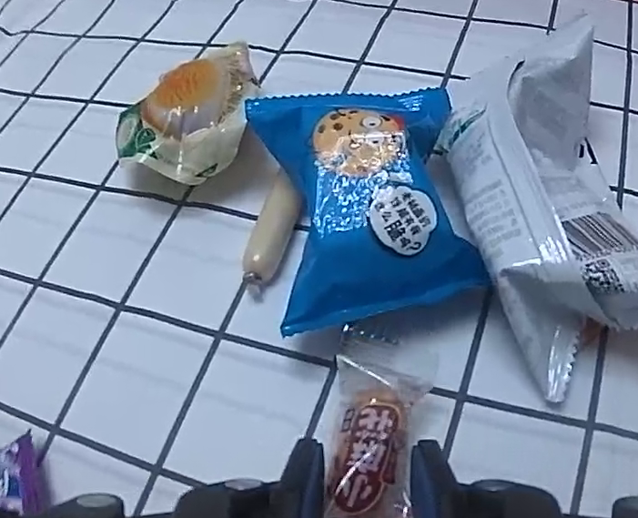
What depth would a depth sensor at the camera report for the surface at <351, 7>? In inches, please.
12.4 in

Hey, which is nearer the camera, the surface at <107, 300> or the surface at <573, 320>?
the surface at <573, 320>

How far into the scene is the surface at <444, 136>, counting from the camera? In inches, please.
8.6 in

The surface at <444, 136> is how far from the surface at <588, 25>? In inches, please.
2.7 in

